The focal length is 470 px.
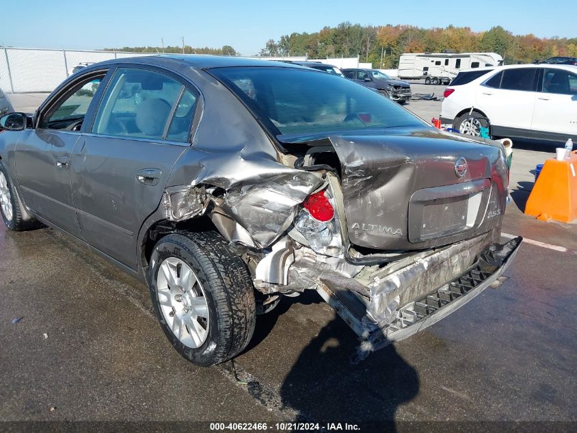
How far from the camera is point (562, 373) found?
2.78 m

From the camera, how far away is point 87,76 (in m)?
3.65

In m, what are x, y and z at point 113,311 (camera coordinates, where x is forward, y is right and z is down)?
(3.39, -1.26, 0.69)

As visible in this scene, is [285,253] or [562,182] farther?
[562,182]

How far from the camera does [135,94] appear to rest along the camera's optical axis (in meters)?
3.20

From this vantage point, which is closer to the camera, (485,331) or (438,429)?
(438,429)

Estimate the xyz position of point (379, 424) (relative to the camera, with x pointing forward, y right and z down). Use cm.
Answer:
(234, 45, 104)

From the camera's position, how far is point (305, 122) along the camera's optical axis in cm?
283

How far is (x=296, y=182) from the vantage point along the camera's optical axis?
232cm

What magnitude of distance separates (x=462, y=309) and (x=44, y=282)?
3.32 meters

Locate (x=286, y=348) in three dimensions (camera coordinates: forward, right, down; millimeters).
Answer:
(2988, -15, 839)

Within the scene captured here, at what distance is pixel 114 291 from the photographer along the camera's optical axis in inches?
146

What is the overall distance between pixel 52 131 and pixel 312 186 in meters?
2.58

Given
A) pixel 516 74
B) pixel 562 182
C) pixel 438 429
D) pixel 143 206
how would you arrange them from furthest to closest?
pixel 516 74 → pixel 562 182 → pixel 143 206 → pixel 438 429

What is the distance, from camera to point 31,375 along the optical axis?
8.78ft

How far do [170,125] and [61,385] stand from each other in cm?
161

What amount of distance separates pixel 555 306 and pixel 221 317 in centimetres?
265

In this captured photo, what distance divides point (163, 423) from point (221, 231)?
1.02m

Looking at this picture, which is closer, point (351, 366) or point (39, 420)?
point (39, 420)

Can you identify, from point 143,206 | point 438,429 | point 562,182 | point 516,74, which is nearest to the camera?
point 438,429

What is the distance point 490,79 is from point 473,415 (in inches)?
377

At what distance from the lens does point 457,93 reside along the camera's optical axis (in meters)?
10.6

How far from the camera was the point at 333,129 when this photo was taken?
112 inches
